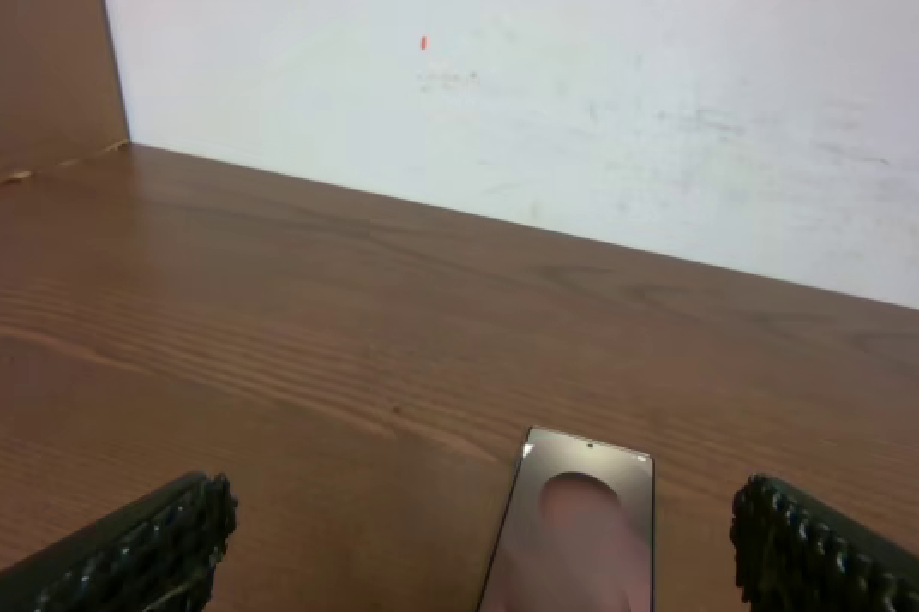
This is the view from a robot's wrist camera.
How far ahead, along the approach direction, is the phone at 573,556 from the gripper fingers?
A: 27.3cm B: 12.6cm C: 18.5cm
B
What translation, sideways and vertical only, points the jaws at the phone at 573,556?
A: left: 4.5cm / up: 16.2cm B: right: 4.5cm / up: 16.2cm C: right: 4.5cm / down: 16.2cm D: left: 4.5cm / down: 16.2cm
C
